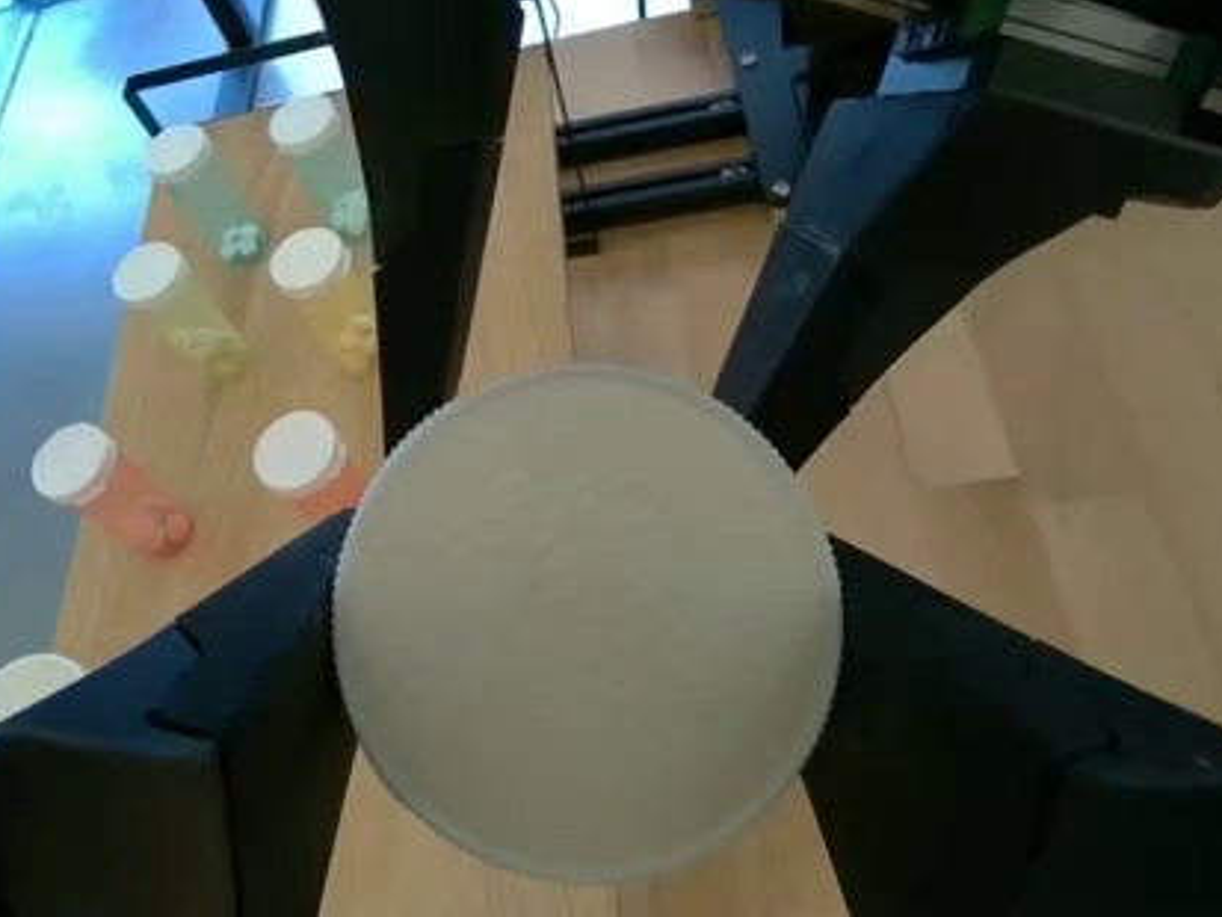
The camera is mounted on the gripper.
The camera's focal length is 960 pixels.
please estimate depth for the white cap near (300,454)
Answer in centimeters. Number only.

29.3

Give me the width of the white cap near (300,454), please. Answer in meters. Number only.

0.027

